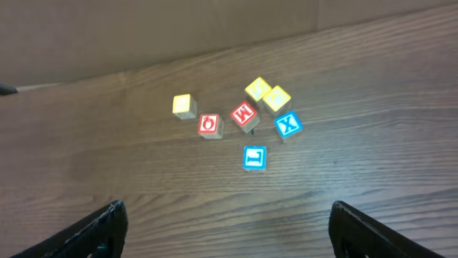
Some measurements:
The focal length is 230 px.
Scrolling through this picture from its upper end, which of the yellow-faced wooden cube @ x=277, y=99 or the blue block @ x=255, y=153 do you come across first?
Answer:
The yellow-faced wooden cube
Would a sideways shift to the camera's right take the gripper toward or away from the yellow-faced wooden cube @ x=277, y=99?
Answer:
Toward
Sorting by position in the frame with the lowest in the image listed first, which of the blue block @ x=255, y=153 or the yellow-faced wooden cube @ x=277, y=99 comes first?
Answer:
The blue block
